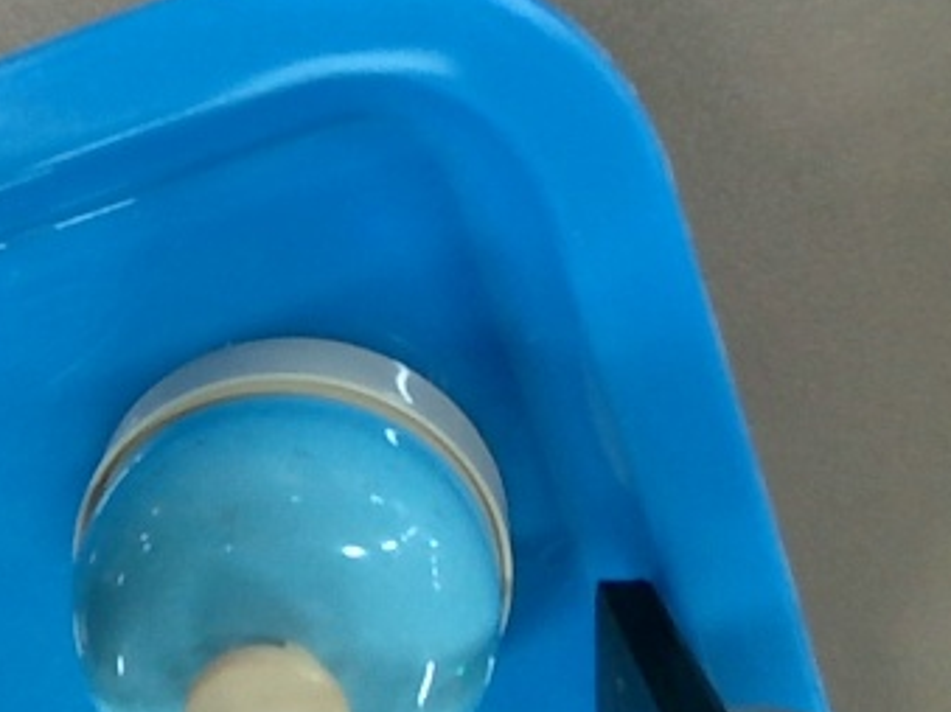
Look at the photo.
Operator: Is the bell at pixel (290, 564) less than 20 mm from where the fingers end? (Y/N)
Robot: N
